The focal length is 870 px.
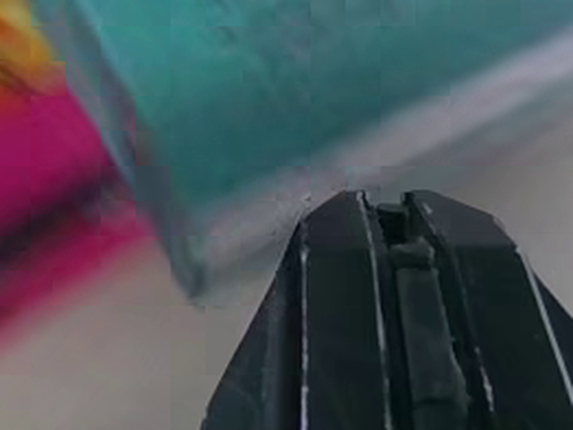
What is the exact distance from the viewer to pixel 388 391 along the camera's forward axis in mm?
64

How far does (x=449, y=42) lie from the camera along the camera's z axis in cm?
9.7

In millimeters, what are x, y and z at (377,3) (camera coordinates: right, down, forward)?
(11, -25, 98)

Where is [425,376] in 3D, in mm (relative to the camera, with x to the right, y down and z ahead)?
(10, 12, 66)

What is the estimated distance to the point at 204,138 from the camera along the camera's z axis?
0.09m

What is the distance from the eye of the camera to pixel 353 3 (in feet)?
0.32

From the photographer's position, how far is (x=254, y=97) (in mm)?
93

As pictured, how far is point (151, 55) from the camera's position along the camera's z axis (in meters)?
0.10

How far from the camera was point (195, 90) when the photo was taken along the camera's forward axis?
9.3cm

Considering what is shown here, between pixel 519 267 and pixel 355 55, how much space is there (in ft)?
0.11

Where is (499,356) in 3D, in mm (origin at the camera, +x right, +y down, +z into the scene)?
(16, 11, 66)

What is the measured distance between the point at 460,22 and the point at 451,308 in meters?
0.04

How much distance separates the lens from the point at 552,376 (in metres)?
0.07

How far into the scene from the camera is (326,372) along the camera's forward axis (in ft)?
0.21
